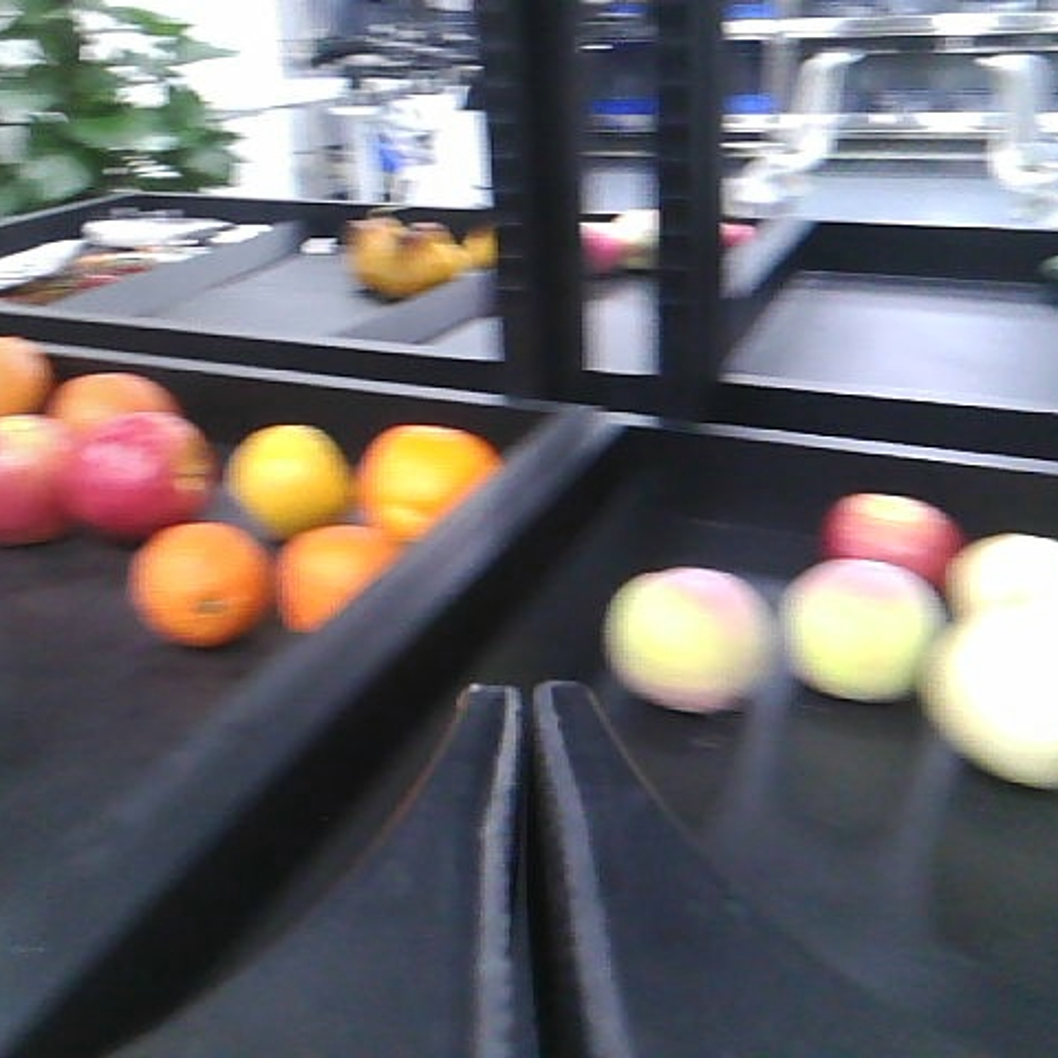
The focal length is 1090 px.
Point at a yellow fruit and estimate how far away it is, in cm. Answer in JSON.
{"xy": [289, 474], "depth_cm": 76.5}
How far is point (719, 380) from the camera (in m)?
0.860
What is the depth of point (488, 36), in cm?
78.4
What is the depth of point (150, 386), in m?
0.916
